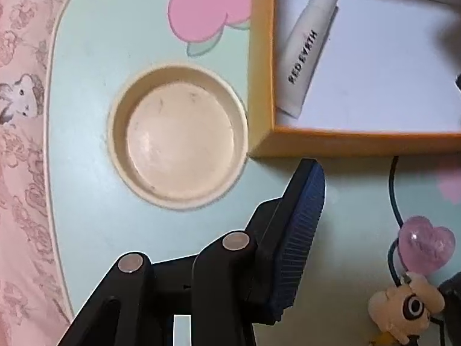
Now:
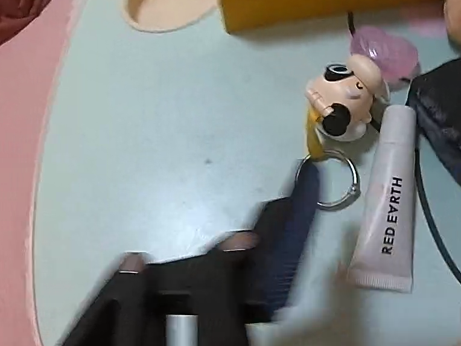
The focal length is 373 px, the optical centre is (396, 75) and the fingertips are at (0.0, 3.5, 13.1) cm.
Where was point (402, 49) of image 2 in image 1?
[443, 239]
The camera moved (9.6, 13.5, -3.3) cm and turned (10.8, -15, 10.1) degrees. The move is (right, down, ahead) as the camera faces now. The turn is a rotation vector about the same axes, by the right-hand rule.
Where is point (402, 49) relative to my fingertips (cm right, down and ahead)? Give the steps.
Match in image 1: (443, 239)
Lens distortion: large, but it mostly cancels out here
With the camera's turn undone = (443, 239) rotated by (-10.8, 15, -10.1) degrees = (602, 328)
Shift in y = 328 - 49 = 279 px
Pixels from centre = 328 - 75 = 253 px
Depth = (focal length * move down - pixels from centre * move ahead) / shift = (373 * 13.5 - 253 * (-3.3)) / 279 = (5035.5 - (-834.9)) / 279 = 5870.4 / 279 = 21.0 cm
Right of the camera = (x - centre x) * depth / focal length = (402 - 396) * 21.0 / 373 = 0.3 cm
Down from the camera = (y - centre y) * depth / focal length = (49 - 75) * 21.0 / 373 = -1.5 cm
From the fingertips = (right, down, depth) - fingertips = (0.3, -1.5, 21.0) - (0.0, 3.5, 13.1) = (0.3, -5.0, 7.9) cm
Between the fingers? no
